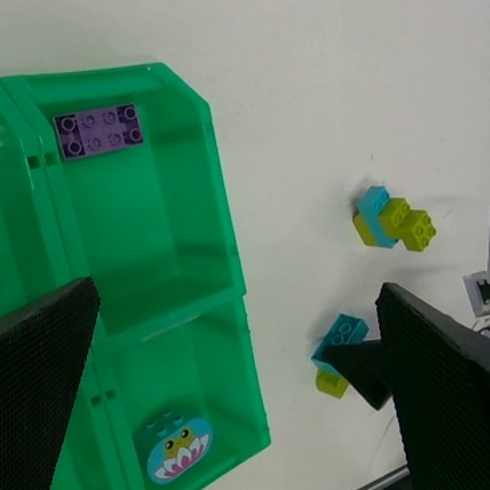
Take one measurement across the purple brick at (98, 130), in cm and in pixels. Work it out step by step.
Actual size ≈ 3.2 cm
Endpoints: (95, 109), (102, 154)
Apparent size = sqrt((102 - 95)^2 + (154 - 109)^2) = 46 px
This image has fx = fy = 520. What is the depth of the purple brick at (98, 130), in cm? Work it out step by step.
Distance = focal length * actual size / apparent size = 520 * 3.2 / 46 = 36.2 cm
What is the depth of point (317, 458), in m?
0.577
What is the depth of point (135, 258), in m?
0.415
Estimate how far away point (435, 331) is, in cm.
10.3
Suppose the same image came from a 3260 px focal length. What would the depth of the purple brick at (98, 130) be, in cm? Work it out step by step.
Distance = focal length * actual size / apparent size = 3260 * 3.2 / 46 = 226.8 cm
